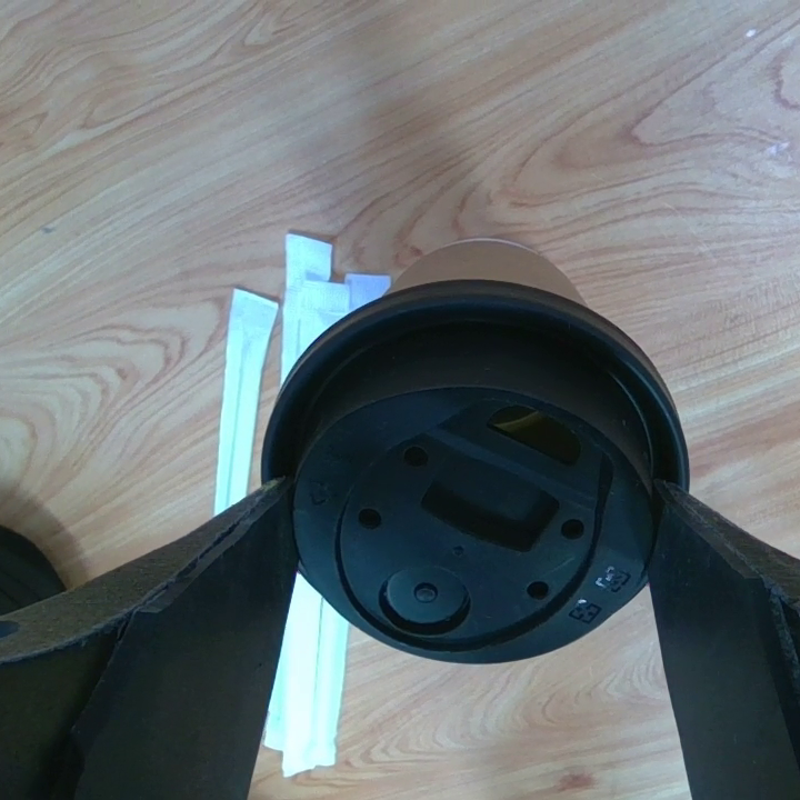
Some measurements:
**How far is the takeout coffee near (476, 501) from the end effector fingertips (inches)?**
0.2

